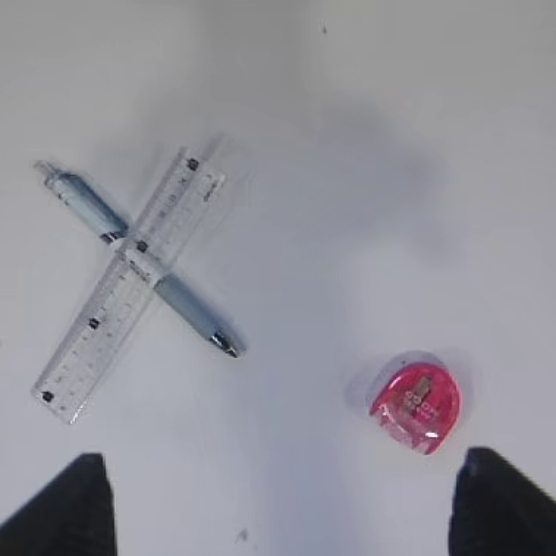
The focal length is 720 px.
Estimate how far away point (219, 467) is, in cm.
37.8
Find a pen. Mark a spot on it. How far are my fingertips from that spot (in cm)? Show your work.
Where the fingertips would meet: pixel (277, 470), depth ≈ 12.1 cm
Pen: pixel (68, 185), depth ≈ 38.3 cm
Ahead = object depth - fingertip depth = 38.3 - 12.1 = 26.2 cm
Right of the fingertips ≈ -11.3 cm
Down from the fingertips ≈ -9.7 cm
Total distance = √(ahead² + right² + down²) = √(26.2² + (-11.3)² + (-9.7)²) = 30.1 cm
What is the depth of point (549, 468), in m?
0.347
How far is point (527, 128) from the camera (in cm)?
34.6
